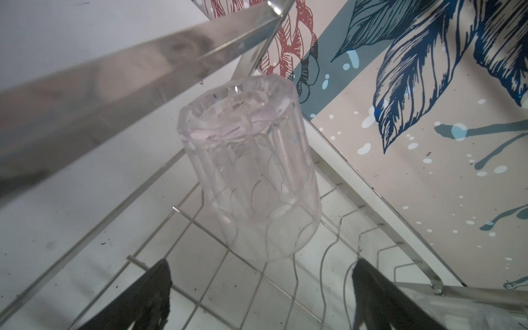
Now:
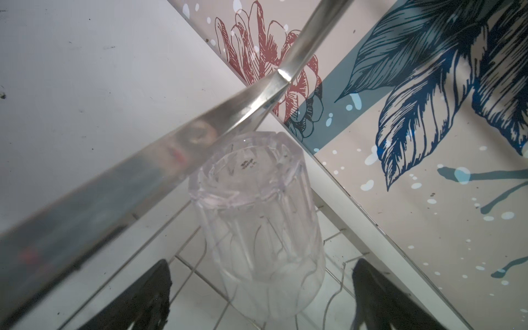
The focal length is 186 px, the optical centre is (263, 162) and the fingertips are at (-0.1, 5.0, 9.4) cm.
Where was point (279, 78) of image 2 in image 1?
[267, 9]
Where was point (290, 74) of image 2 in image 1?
[279, 8]
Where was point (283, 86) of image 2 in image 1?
[273, 20]
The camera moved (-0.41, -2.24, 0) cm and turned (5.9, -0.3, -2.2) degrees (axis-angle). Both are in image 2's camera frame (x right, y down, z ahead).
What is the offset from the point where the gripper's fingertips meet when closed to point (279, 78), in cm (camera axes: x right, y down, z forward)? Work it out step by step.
Match in image 1: (267, 9)
Lens distortion: small
Without the rotation = (267, 9) rotated by (-5.9, 0.3, 2.2) degrees = (273, 39)
Shift in y = 39 - 78 = -39 px
Pixels from centre = 39 - 162 = -123 px
Depth = (focal length * move down - pixels from centre * move ahead) / shift = (186 * (-2.24) - (-123) * 0) / (-39) = (-416.64 - 0) / (-39) = -416.64 / (-39) = 10.7 cm
Right of the camera ~ 0.9 cm
Down from the camera ~ -4.6 cm
Offset = (right, down, depth) - fingertips = (0.9, -4.6, 10.7) - (-0.1, 5.0, 9.4) = (1.0, -9.6, 1.3) cm
Would the fingertips close on that exact spot? no
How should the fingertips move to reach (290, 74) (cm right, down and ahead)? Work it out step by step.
Match in image 1: (279, 8)
Lens distortion: small
Without the rotation = (279, 8) rotated by (-5.9, 0.3, 2.2) degrees = (284, 38)
Shift in y = 38 - 74 = -36 px
Pixels from centre = 38 - 162 = -124 px
Depth = (focal length * move down - pixels from centre * move ahead) / shift = (186 * (-2.24) - (-124) * 0) / (-36) = (-416.64 - 0) / (-36) = -416.64 / (-36) = 11.6 cm
Right of the camera ~ 1.7 cm
Down from the camera ~ -5.2 cm
Offset = (right, down, depth) - fingertips = (1.7, -5.2, 11.6) - (-0.1, 5.0, 9.4) = (1.8, -10.2, 2.2) cm
Would the fingertips close on that exact spot? no
